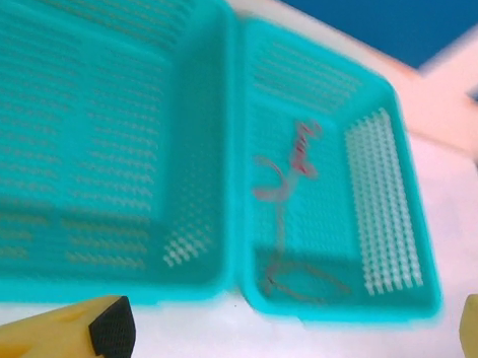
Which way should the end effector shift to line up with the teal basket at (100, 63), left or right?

left

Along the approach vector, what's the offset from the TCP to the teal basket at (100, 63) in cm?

38cm

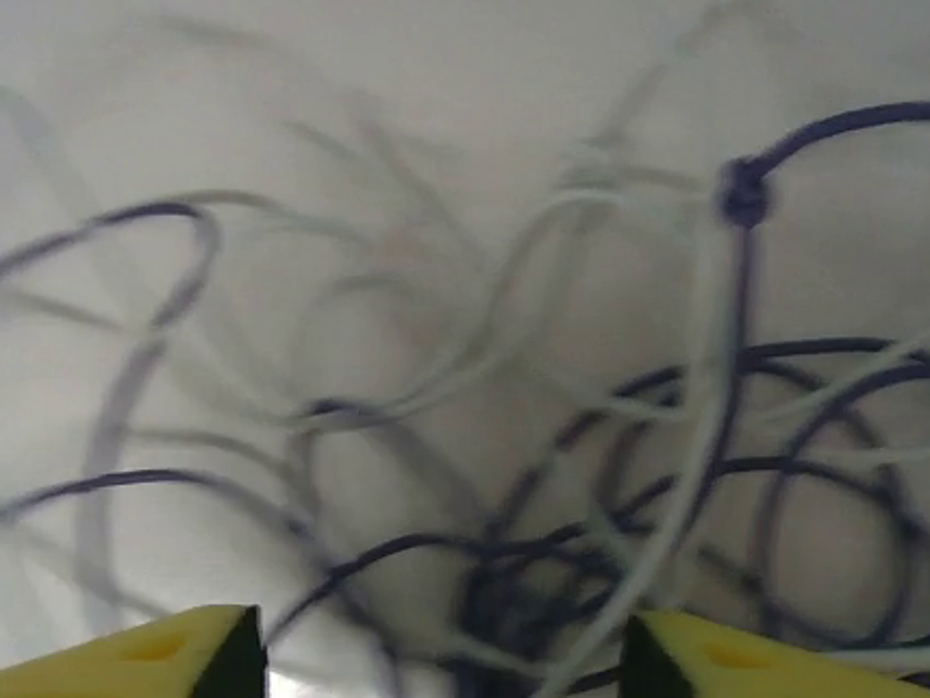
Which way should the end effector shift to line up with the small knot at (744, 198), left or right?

right

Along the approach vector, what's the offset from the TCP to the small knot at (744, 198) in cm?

5cm

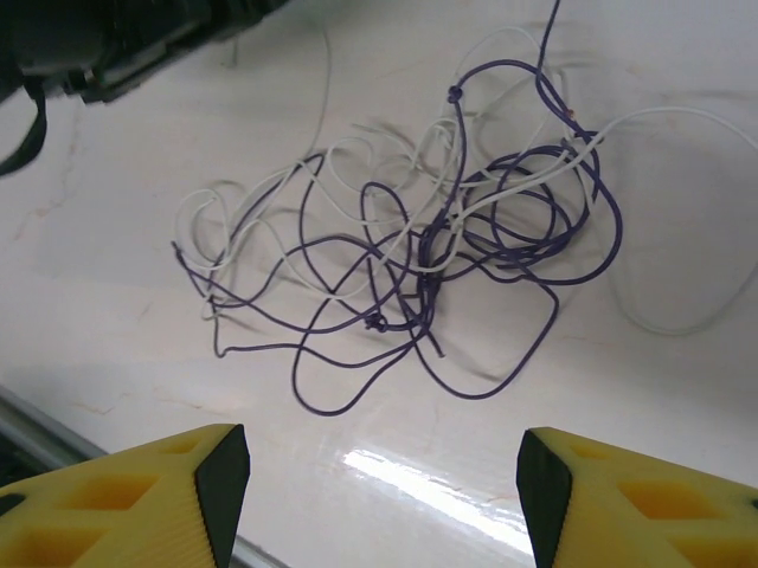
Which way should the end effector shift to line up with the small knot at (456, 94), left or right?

right

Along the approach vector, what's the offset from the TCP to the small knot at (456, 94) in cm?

16cm

